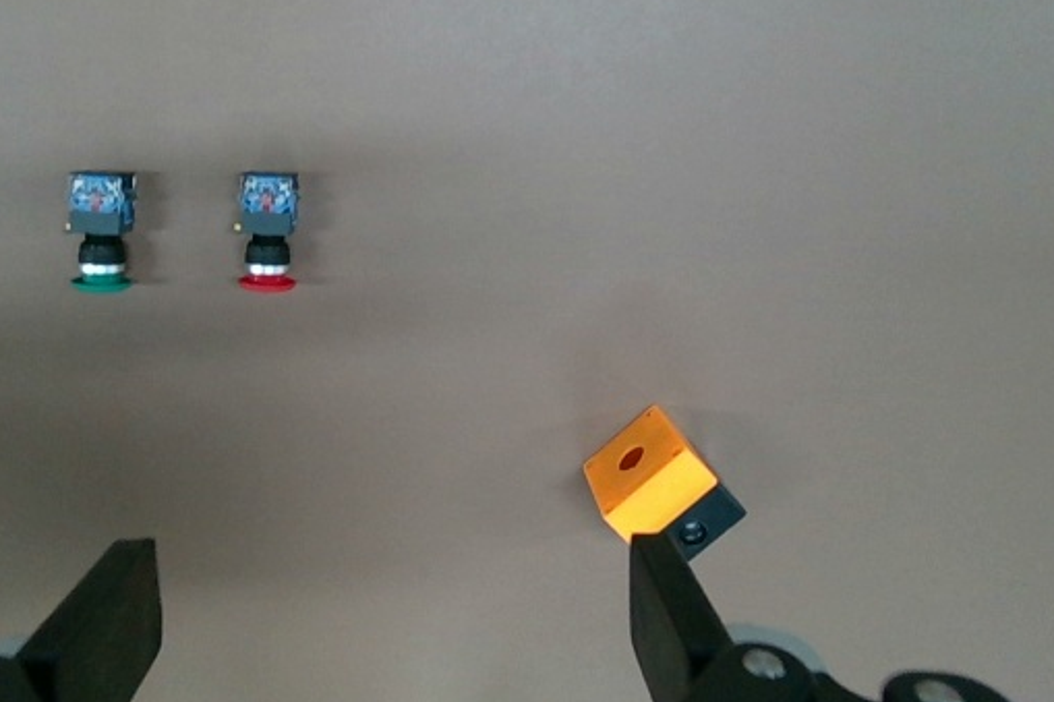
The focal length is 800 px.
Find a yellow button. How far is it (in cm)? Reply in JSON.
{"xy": [647, 477], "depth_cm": 52.2}
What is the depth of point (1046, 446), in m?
0.60
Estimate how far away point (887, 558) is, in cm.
61.8
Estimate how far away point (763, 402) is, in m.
0.59
